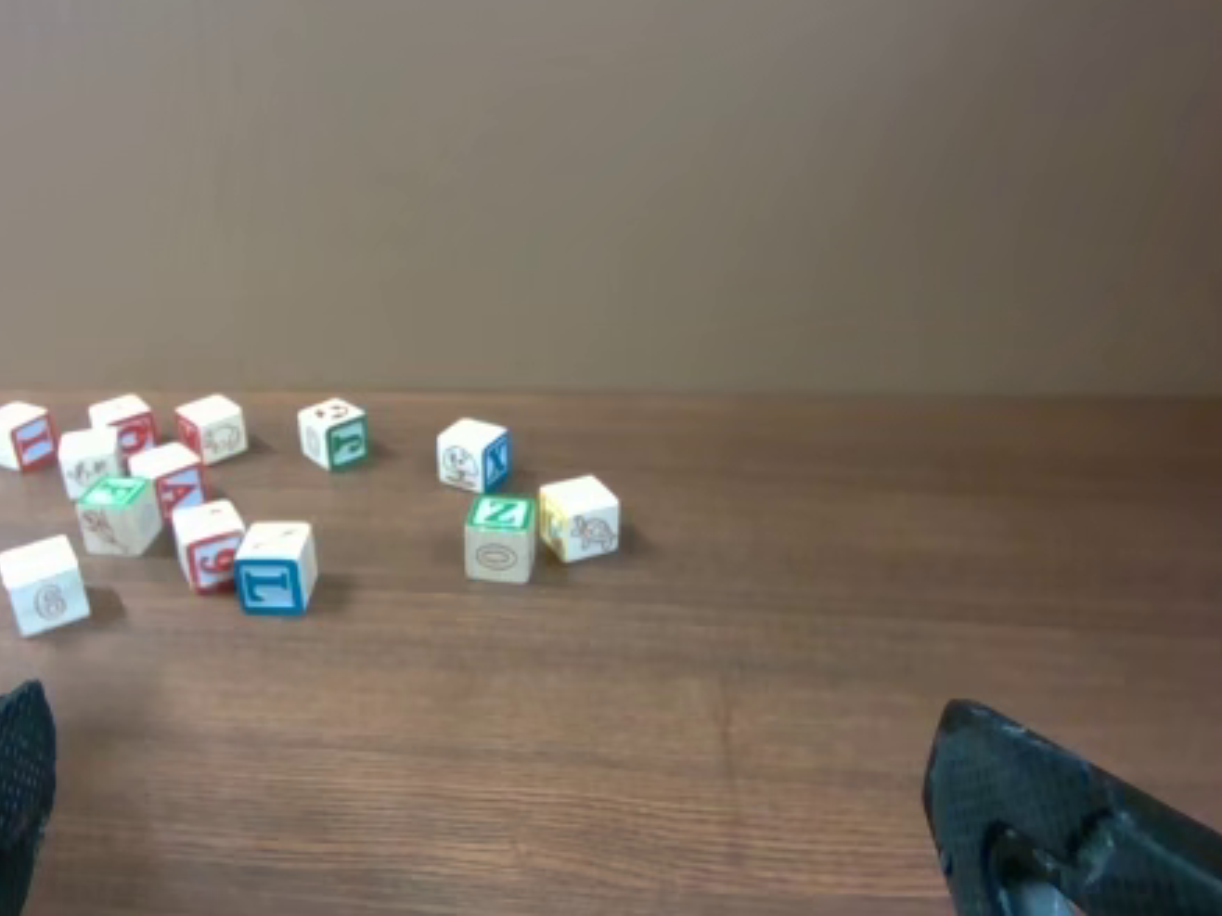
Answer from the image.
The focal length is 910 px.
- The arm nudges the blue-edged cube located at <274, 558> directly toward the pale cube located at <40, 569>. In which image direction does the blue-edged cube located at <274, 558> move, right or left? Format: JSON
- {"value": "left"}
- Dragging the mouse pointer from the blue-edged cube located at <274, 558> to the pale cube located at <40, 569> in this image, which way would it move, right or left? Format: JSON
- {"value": "left"}
